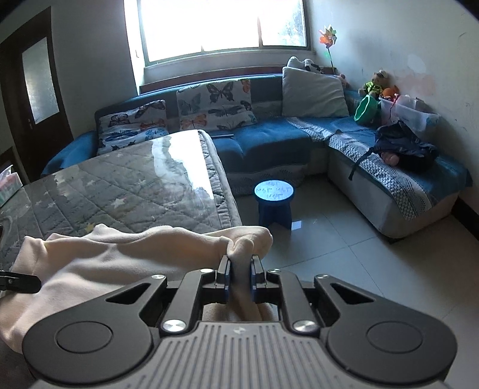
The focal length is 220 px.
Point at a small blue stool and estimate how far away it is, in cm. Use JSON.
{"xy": [274, 203], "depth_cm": 109.4}
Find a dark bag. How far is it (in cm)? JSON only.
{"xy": [404, 147], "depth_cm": 91.5}
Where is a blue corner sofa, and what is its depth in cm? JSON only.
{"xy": [269, 135], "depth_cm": 144.4}
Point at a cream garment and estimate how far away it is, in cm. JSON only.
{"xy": [120, 254], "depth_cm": 16.4}
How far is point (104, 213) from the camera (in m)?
0.282
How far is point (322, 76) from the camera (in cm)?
168.9
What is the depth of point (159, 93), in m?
1.638
